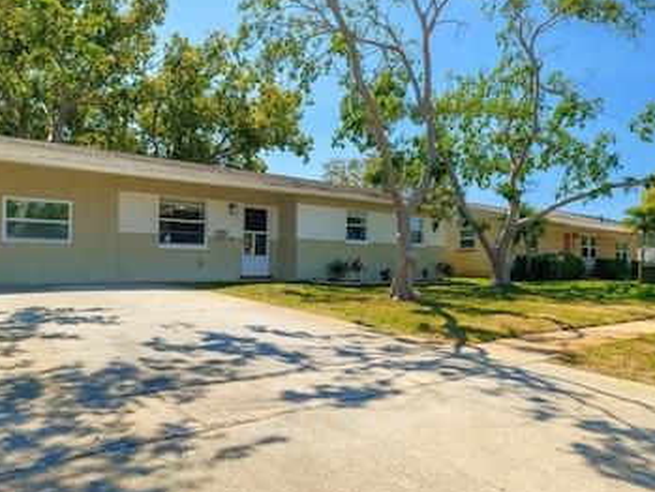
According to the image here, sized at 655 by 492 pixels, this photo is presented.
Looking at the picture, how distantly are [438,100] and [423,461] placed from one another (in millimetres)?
16260

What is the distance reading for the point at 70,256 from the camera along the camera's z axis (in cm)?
1556

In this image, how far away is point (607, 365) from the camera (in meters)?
6.79

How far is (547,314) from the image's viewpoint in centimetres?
1113

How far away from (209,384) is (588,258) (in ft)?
105

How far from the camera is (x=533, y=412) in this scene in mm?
4866

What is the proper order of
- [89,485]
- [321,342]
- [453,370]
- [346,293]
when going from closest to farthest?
[89,485], [453,370], [321,342], [346,293]

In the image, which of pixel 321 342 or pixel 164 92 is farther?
pixel 164 92

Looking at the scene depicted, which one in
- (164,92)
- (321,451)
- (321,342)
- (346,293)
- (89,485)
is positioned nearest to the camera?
(89,485)

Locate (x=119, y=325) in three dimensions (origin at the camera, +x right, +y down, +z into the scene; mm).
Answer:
(-3077, 1201, 8645)

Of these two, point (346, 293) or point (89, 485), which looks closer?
point (89, 485)

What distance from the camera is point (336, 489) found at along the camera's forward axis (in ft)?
10.8

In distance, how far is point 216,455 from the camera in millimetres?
3774

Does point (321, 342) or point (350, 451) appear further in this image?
point (321, 342)

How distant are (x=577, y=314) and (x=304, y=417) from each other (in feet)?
28.3

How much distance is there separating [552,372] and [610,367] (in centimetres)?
90

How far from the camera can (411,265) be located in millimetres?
13237

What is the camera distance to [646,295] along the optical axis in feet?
52.6

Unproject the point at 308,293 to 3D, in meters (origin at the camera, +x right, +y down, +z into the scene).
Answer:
(-0.41, 1.19, 13.84)

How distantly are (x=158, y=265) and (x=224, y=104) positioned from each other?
15.9 m

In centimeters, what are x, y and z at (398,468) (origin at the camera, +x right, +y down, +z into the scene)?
(48, 146, 360)

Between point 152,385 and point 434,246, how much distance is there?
1930 cm

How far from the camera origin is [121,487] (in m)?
3.27
